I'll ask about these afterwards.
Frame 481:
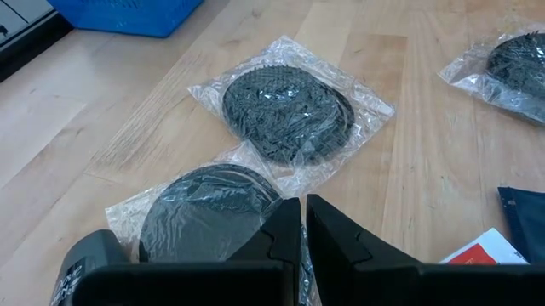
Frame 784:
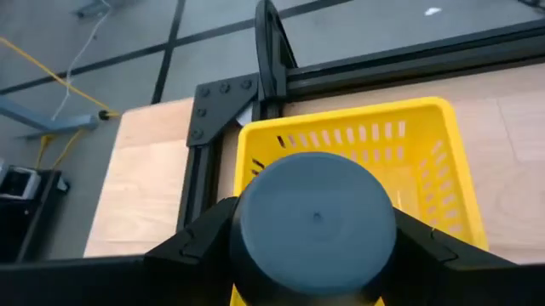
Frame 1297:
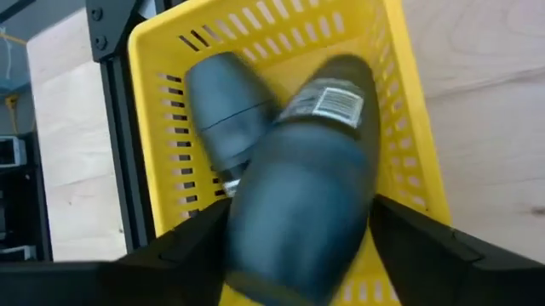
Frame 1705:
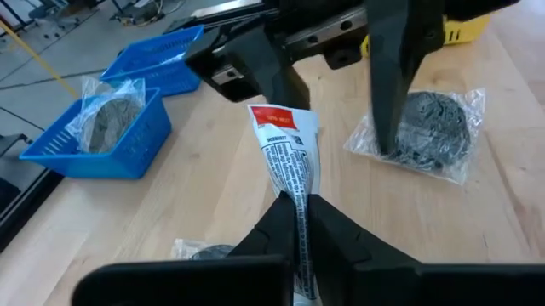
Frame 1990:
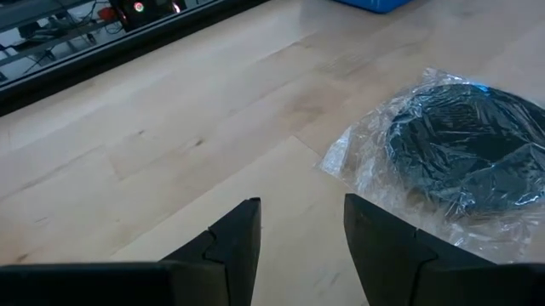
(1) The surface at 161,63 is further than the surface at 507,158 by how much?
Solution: 13.3 cm.
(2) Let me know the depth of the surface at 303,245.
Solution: 12.9 cm.
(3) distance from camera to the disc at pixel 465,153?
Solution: 14.0 cm.
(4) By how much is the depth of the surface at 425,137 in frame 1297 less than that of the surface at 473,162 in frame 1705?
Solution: 13.1 cm.
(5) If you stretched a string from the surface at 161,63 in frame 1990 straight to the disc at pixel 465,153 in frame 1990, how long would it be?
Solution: 26.0 cm.
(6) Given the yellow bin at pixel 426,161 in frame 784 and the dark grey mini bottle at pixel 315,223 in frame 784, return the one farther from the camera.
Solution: The yellow bin.
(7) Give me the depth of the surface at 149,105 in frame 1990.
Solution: 22.3 cm.
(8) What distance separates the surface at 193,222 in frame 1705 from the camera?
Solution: 25.7 cm.
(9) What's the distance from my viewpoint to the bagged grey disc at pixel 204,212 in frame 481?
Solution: 14.0 cm.
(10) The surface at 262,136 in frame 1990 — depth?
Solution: 18.1 cm.
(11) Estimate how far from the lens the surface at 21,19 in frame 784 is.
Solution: 259.6 cm.
